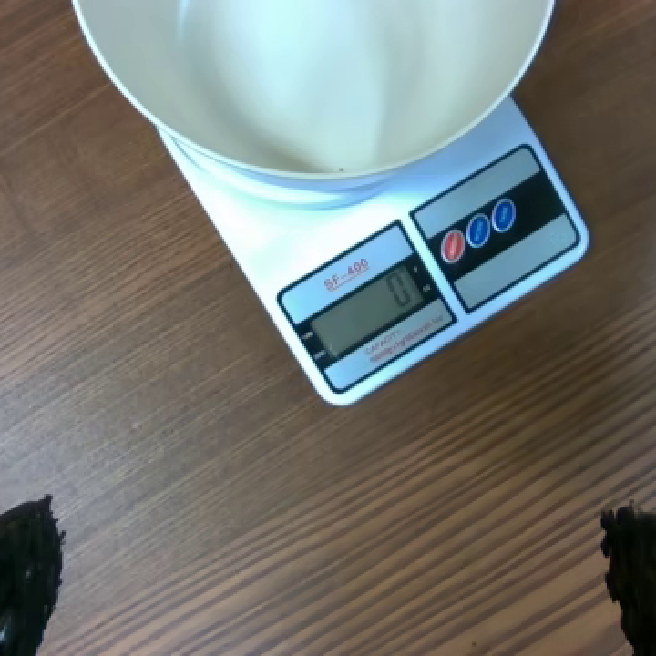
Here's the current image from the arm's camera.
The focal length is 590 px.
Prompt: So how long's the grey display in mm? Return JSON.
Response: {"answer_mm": 51}

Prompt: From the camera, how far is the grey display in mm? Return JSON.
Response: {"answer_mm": 277}

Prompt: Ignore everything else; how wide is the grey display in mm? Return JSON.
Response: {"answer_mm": 20}

